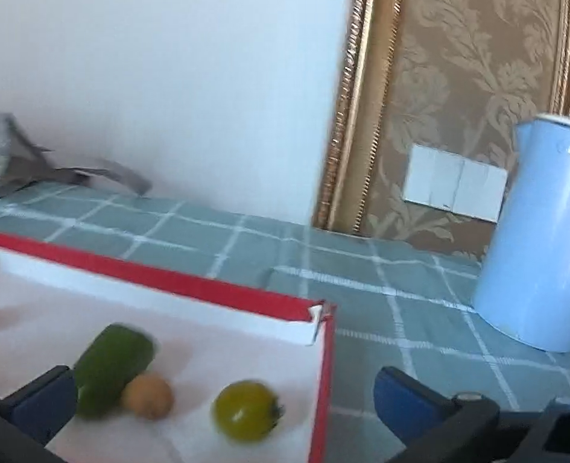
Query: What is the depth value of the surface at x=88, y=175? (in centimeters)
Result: Maybe 60.4 centimeters.
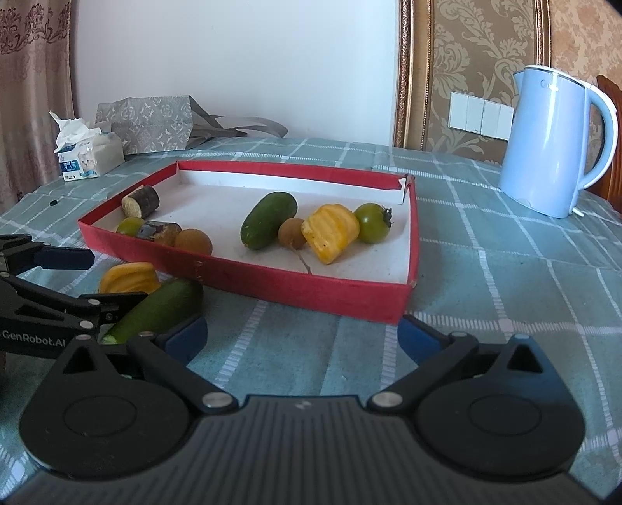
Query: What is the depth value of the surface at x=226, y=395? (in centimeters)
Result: Maybe 5.9 centimeters.
